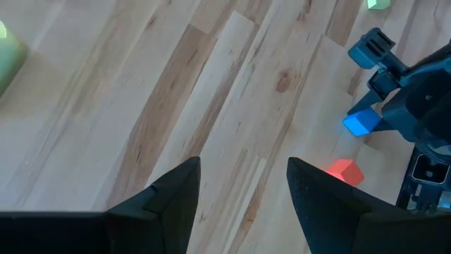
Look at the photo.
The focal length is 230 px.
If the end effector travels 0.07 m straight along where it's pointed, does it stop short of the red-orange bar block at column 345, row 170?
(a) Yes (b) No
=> a
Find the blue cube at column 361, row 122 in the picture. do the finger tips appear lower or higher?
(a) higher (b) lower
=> b
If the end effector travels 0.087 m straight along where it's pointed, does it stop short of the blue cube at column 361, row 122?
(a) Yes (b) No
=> a
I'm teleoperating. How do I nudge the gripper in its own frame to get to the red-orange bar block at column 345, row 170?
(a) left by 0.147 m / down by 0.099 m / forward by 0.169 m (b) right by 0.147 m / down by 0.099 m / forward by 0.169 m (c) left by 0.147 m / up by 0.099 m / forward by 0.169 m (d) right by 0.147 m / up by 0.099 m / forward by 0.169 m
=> b
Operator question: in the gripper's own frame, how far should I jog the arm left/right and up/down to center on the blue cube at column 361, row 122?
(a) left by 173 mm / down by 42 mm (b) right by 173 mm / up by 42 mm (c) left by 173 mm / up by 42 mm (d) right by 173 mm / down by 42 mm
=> d
